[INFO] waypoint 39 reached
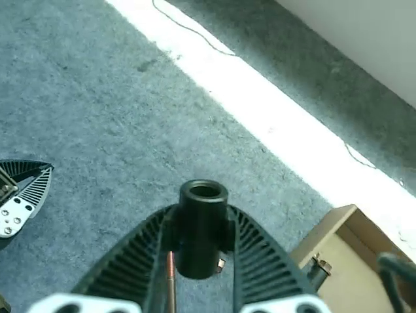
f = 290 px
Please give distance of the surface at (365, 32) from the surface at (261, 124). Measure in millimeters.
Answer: About 189mm.
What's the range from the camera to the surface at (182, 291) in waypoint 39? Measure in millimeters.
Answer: About 316mm.
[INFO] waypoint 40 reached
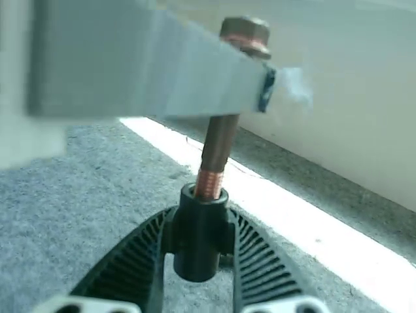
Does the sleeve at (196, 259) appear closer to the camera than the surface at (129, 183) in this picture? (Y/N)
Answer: Y.
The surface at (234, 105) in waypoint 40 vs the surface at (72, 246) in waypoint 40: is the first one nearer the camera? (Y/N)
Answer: Y.
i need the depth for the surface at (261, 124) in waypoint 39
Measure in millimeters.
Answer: About 385mm.
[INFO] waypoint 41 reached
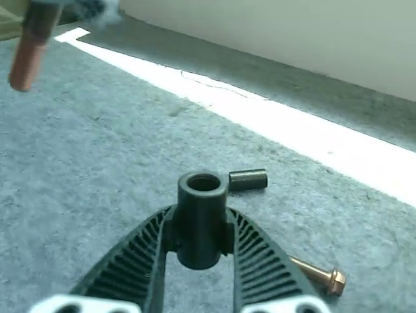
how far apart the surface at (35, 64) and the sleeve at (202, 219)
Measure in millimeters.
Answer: About 92mm.
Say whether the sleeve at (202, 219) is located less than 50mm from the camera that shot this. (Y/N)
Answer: N.
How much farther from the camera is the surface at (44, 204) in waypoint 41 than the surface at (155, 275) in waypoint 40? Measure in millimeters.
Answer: 176mm.
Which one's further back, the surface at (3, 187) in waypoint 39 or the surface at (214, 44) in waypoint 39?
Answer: The surface at (214, 44) in waypoint 39.
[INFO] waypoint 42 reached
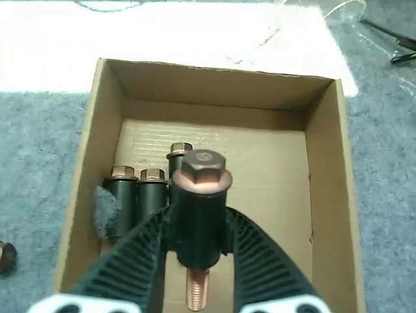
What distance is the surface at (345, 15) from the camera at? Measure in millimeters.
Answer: About 262mm.
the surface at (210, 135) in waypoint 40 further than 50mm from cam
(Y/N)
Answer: Y.
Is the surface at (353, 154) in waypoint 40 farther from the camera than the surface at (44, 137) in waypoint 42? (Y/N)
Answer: Y.
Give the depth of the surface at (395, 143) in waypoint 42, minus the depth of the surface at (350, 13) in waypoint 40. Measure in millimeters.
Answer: -176mm.
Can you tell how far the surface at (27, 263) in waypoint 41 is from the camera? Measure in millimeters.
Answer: About 220mm.
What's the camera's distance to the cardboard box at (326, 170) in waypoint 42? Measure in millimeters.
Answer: About 186mm.
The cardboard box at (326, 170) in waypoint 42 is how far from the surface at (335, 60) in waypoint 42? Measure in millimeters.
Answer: About 114mm.
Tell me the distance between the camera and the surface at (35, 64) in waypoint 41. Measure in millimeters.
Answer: About 121mm.
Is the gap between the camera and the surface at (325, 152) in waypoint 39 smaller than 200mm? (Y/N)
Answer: N.
